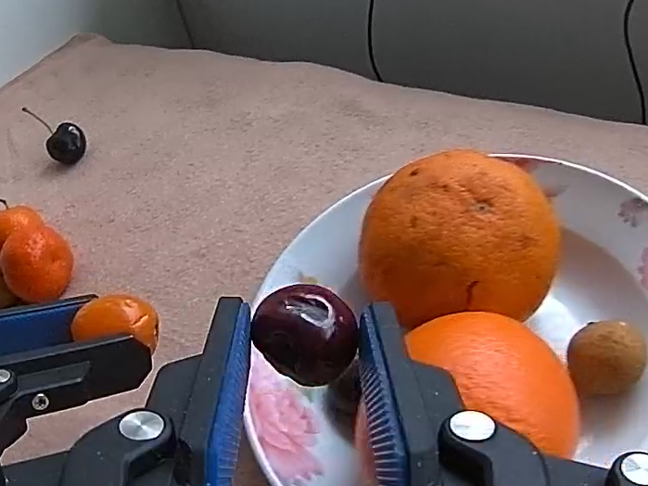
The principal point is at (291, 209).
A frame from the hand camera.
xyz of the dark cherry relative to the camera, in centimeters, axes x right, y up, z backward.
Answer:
[0.2, -3.4, -11.8]
